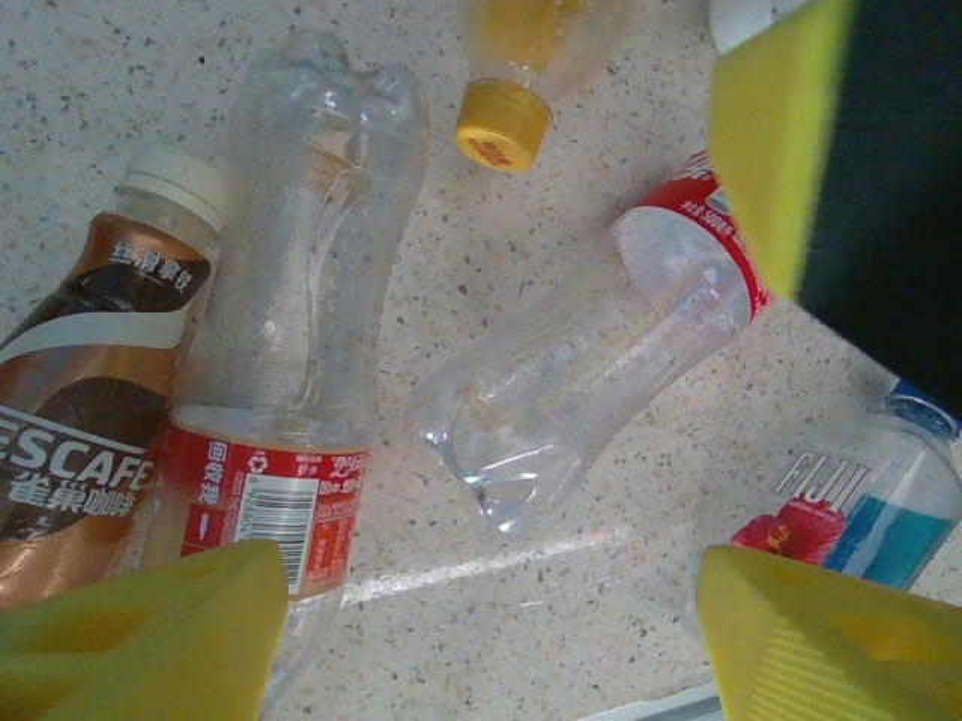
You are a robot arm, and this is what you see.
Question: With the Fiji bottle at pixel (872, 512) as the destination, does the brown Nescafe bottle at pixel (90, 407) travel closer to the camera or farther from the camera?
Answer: farther

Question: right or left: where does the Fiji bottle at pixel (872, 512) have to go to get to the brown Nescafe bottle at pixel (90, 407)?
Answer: left

